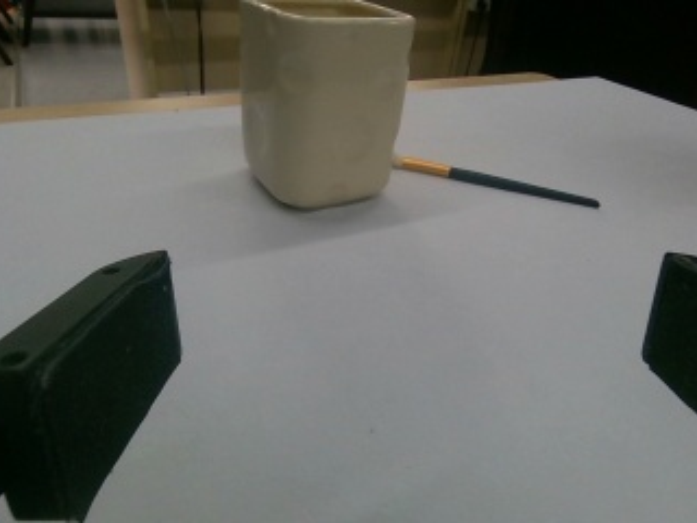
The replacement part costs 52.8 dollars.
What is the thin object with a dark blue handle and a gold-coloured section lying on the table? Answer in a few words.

A paintbrush

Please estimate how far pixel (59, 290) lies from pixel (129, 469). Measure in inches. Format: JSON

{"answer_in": 4.1}

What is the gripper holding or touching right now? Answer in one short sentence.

The gripper is not holding anything.

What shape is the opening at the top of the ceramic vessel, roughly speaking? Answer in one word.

Square

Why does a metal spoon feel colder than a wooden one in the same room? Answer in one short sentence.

Metal conducts heat away from your hand faster than wood does.

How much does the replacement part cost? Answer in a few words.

52.8 dollars

